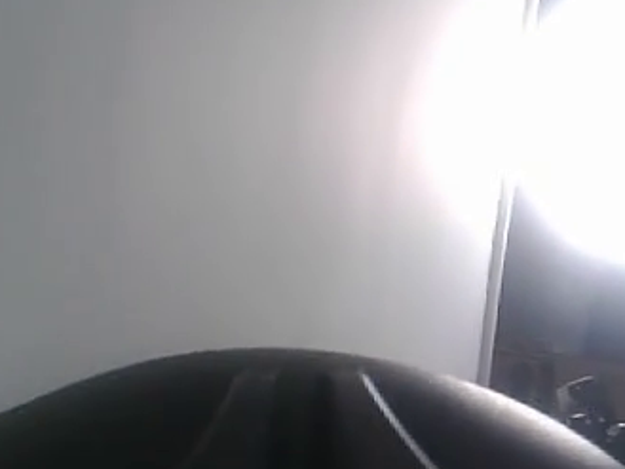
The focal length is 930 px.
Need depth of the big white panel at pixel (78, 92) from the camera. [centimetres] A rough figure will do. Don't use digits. Fifty-nine centimetres.
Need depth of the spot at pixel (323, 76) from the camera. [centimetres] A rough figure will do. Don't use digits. Ninety centimetres.
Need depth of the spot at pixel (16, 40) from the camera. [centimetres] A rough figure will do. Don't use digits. Fifty-four centimetres.
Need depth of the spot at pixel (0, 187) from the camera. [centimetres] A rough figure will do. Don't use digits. Fifty-five centimetres.
